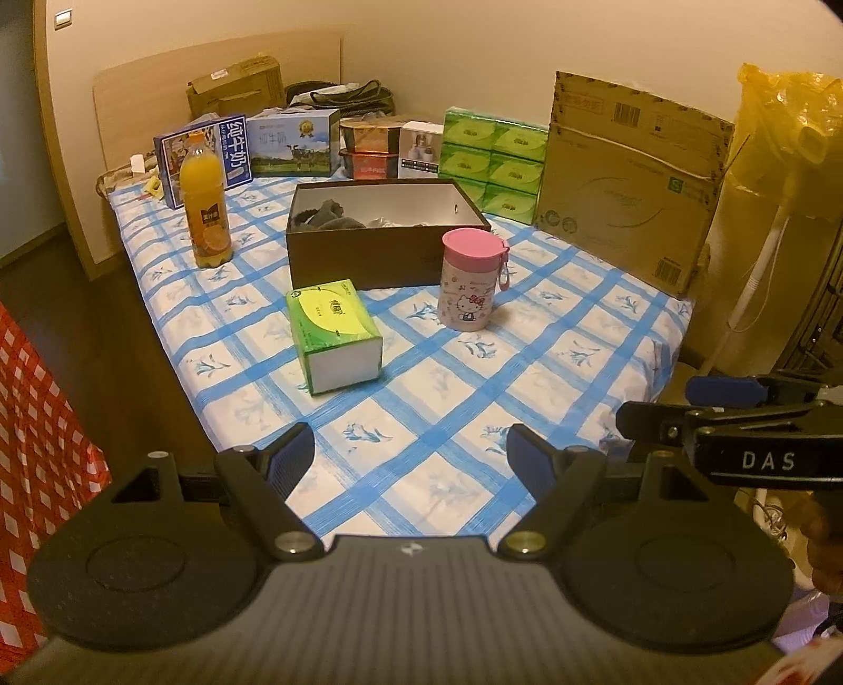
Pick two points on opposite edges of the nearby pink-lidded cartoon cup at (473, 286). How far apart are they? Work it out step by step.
True size ≈ 15.9 cm
Opposite edges: (470, 332), (477, 229)
Size in pixels = √((477 − 470)² + (332 − 229)²) = 103 px
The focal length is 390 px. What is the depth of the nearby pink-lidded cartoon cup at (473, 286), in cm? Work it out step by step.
Depth = focal length × true size / size in pixels = 390 × 15.9 / 103 = 60.2 cm
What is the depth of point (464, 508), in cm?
38.8
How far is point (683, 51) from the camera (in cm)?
73.9
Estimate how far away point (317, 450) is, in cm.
43.5
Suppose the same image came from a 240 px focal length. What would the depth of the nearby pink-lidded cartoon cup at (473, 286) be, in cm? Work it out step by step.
Depth = focal length × true size / size in pixels = 240 × 15.9 / 103 = 37.0 cm
